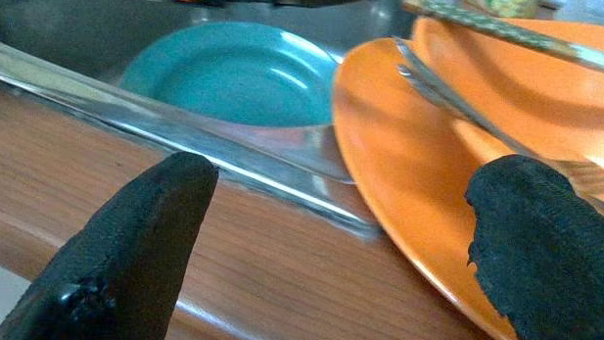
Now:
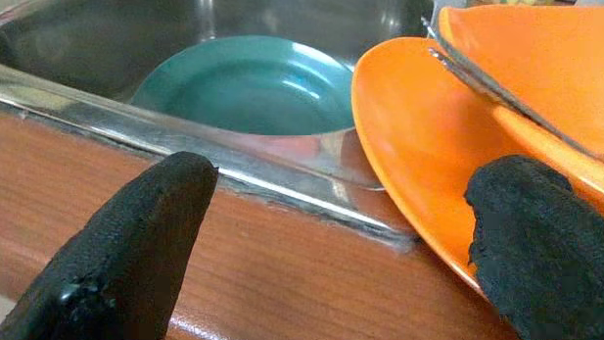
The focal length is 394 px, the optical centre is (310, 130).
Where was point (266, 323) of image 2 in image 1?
[241, 299]
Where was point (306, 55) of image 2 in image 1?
[295, 45]
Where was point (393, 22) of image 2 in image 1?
[382, 14]
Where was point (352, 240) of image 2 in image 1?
[324, 228]
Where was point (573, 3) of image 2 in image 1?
[555, 11]
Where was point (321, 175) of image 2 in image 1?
[300, 167]
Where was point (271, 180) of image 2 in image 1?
[253, 169]
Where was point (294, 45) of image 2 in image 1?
[283, 34]
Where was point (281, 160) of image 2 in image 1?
[263, 150]
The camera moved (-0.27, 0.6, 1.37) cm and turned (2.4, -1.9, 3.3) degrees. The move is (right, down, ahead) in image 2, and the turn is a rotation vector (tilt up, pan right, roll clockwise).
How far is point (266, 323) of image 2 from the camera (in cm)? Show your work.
Same point in image 1: (241, 299)
Lens distortion: small
Without the rotation = (241, 299) rotated by (-2.4, 1.9, -3.3) degrees = (264, 321)
Parallax in x = 264 - 266 = -2 px, too small to triangulate
Estimated depth ≈ 13.3 cm
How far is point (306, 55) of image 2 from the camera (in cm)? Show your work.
Same point in image 1: (295, 45)
Lens distortion: small
Without the rotation = (295, 45) rotated by (-2.4, 1.9, -3.3) degrees = (304, 63)
Parallax in y = 63 - 55 = 8 px, too small to triangulate
Estimated depth ≈ 44.3 cm
